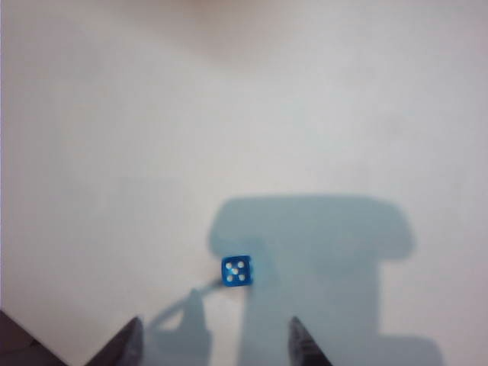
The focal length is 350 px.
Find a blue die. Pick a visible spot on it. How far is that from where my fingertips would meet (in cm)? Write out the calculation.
Where the fingertips would meet: pixel (216, 316), depth ≈ 9.6 cm
Blue die: pixel (237, 270), depth ≈ 13.6 cm
Forward = object depth - fingertip depth = 13.6 - 9.6 = 4.0 cm
Right of the fingertips ≈ 0.5 cm
Down from the fingertips ≈ -0.2 cm
Total distance = sqrt(forward^2 + right^2 + down^2) = sqrt(4.0^2 + 0.5^2 + (-0.2)^2) = 4.0 cm
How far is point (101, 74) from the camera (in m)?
0.173
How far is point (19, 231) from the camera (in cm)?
16.1
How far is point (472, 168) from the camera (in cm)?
14.4
